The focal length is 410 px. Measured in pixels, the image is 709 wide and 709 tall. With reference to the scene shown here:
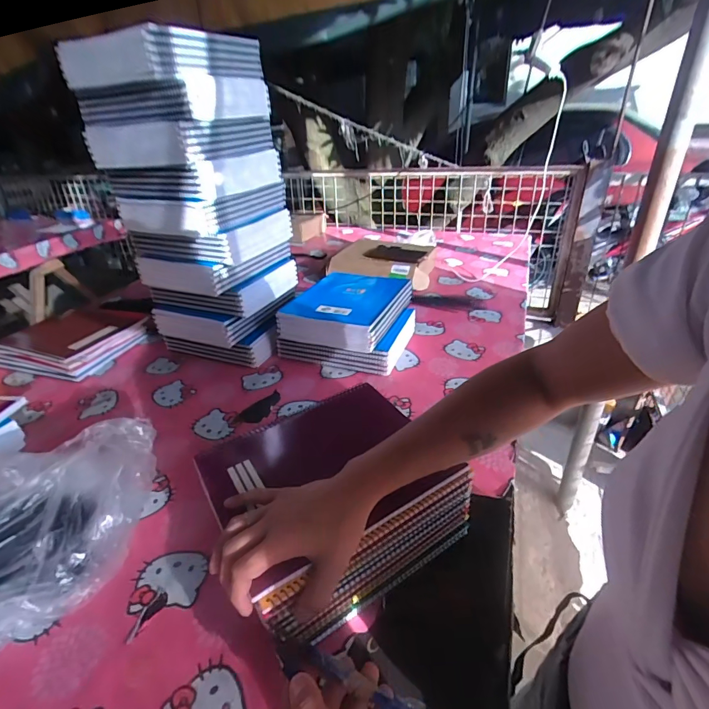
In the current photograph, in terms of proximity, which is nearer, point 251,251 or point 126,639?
point 126,639

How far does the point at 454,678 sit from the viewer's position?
38.4cm

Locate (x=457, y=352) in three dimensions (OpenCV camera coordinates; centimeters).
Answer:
(22.6, -0.4, 89.8)

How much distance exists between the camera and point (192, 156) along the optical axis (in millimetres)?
654

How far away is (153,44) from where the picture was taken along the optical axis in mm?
582

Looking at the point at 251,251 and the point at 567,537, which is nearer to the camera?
the point at 251,251

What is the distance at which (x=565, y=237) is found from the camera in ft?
5.70

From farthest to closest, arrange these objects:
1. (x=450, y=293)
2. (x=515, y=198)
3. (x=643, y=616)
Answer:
1. (x=515, y=198)
2. (x=450, y=293)
3. (x=643, y=616)

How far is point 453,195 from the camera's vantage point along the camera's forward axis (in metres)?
1.94

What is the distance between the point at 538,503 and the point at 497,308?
0.99m

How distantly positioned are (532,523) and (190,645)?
4.756 feet

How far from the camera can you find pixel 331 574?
0.35 m

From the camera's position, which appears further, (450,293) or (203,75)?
(450,293)

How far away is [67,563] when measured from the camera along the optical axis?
44.4cm

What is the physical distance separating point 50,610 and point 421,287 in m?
1.05

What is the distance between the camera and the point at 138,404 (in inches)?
31.17

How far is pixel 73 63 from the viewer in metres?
0.66

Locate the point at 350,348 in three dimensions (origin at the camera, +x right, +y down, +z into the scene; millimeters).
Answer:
(-7, -12, 806)

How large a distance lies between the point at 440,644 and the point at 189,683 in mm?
247

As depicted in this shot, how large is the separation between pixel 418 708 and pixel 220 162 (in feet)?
2.60

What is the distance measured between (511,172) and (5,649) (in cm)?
200.4

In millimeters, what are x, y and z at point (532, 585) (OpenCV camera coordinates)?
(589, 761, 1345)

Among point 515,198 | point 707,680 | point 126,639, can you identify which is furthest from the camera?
point 515,198
